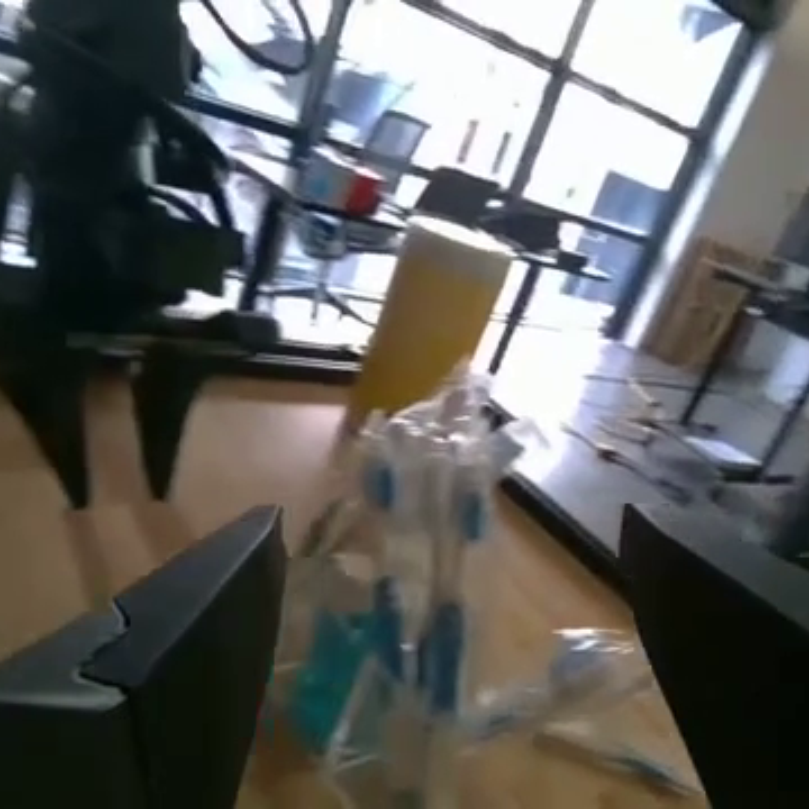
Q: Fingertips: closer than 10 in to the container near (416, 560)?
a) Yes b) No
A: a
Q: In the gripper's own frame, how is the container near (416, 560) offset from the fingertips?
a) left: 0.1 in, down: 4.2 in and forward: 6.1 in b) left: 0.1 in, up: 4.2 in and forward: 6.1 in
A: a
